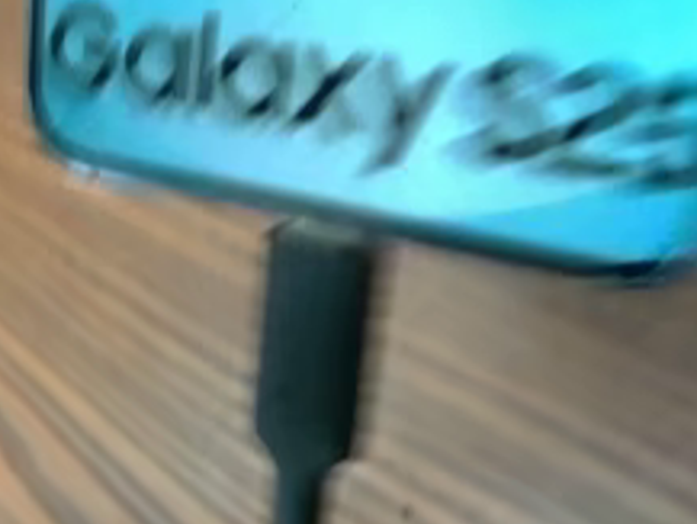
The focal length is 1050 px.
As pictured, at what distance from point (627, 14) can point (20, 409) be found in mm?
308

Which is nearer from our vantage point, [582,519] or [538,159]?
[538,159]

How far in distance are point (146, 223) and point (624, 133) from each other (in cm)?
23.1

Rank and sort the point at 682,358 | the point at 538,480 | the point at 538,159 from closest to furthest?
1. the point at 538,159
2. the point at 682,358
3. the point at 538,480

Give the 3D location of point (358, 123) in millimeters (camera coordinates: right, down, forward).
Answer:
(1, -12, 95)

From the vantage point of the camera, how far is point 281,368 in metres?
0.110

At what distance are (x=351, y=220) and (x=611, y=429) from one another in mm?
130

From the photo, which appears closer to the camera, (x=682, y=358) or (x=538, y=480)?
(x=682, y=358)

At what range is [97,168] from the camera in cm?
10.7

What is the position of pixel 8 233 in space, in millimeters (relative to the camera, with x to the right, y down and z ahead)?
(-120, -10, 353)

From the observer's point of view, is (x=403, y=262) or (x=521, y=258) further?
(x=403, y=262)

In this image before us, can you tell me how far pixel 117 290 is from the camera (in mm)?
314

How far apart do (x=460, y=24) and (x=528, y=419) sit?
14.6 cm

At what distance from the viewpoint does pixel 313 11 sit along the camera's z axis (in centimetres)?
9.4

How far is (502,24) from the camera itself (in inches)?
3.47

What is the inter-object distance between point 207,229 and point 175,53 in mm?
187

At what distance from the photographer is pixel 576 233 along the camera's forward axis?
90mm

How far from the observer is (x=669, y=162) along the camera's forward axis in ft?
0.282

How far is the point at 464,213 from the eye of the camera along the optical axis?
0.093m

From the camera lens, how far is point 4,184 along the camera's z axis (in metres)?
0.354

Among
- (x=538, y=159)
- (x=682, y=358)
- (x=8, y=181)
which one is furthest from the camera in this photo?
(x=8, y=181)

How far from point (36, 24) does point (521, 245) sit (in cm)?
5.4

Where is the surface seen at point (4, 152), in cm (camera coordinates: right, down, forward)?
(-12.1, -3.8, 35.3)
